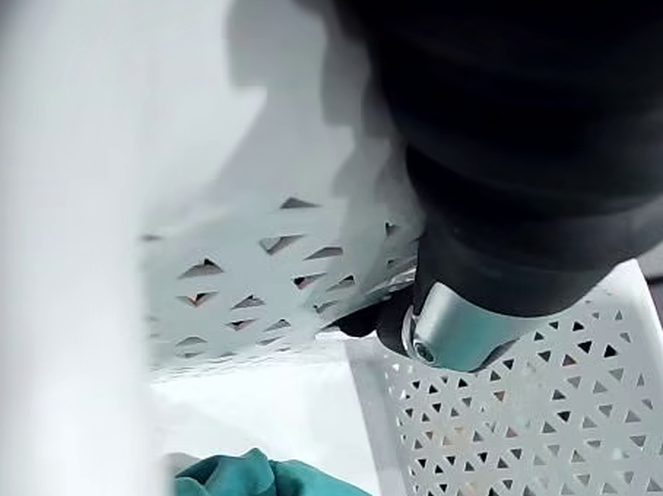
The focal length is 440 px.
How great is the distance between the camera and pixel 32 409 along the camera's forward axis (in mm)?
41

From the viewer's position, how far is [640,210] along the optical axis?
64mm

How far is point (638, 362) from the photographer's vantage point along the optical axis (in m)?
0.195

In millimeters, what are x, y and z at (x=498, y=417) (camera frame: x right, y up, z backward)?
(88, -90, -232)

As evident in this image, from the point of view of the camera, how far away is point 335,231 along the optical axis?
0.279 feet

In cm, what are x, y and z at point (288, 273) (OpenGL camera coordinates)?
(-0.9, -0.6, -9.4)

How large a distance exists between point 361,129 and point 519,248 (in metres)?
0.033

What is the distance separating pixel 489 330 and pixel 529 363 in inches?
5.88

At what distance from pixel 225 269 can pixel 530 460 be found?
8.25 inches

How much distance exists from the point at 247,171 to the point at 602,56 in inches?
1.77

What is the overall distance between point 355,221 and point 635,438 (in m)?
0.192

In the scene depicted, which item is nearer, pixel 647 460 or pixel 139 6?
pixel 139 6

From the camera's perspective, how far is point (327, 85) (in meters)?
0.061

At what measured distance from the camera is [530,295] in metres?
0.084

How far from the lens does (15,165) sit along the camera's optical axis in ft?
0.142

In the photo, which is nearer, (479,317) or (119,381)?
(119,381)

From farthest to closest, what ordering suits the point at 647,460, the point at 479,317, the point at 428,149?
the point at 647,460 > the point at 479,317 > the point at 428,149

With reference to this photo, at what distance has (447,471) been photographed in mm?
250

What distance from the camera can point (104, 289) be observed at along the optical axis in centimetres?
4.7

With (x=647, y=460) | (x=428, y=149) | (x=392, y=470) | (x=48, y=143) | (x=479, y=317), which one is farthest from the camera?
(x=392, y=470)

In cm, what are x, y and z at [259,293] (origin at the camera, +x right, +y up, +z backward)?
(-1.7, -1.1, -9.9)

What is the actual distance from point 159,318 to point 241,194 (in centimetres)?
4.2

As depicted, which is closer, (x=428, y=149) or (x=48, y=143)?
(x=48, y=143)
